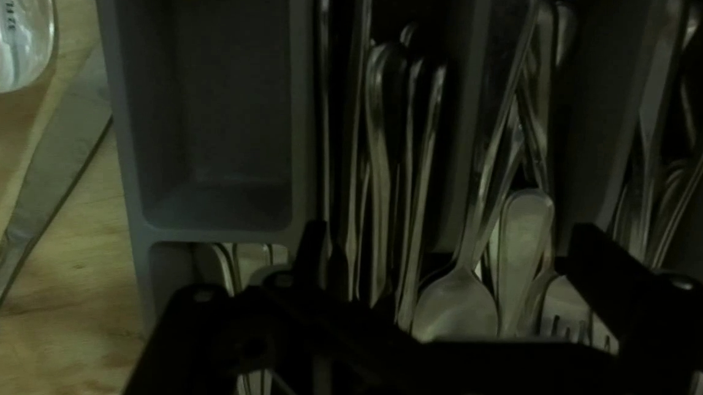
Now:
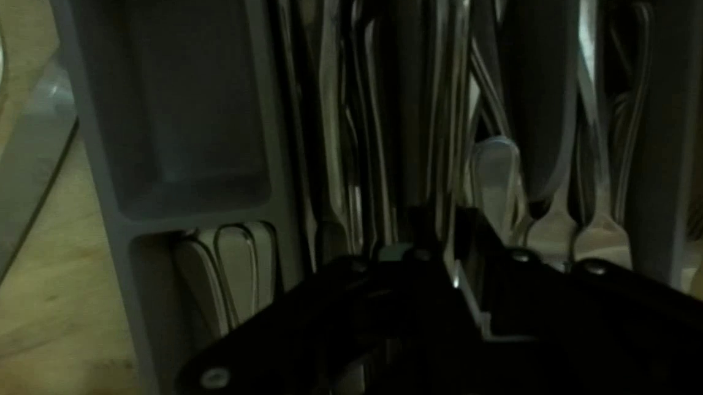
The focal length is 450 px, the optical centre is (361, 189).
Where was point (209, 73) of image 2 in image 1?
[249, 79]
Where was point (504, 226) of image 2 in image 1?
[526, 277]
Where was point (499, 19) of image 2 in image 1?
[558, 63]
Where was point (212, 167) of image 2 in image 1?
[241, 171]
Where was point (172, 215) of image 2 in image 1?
[193, 223]
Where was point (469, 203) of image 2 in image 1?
[494, 251]
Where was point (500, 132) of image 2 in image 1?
[537, 184]
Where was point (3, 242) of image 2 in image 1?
[40, 211]
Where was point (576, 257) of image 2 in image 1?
[593, 320]
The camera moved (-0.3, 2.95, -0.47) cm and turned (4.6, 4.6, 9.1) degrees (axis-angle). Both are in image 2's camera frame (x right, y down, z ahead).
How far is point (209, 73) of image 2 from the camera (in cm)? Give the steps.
Same point in image 1: (249, 79)
Lens distortion: small
Corrected for the turn = (249, 79) rotated by (-4.6, -4.6, -9.1) degrees = (198, 136)
Disparity in y = 136 - 73 = 63 px
Pixels from centre = 136 - 189 = -53 px
Depth = (focal length * move down - pixels from centre * move ahead) / disparity = (450 * 2.95 - (-53) * (-0.47)) / 63 = (1327.5 - 24.91) / 63 = 1302.59 / 63 = 20.7 cm
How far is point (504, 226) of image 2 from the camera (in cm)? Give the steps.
Same point in image 1: (526, 277)
Lens distortion: small
Corrected for the turn = (526, 277) rotated by (-4.6, -4.6, -9.1) degrees = (503, 288)
Disparity in y = 288 - 226 = 62 px
Pixels from centre = 288 - 189 = 99 px
Depth = (focal length * move down - pixels from centre * move ahead) / disparity = (450 * 2.95 - 99 * (-0.47)) / 62 = (1327.5 - (-46.53)) / 62 = 1374.03 / 62 = 22.2 cm
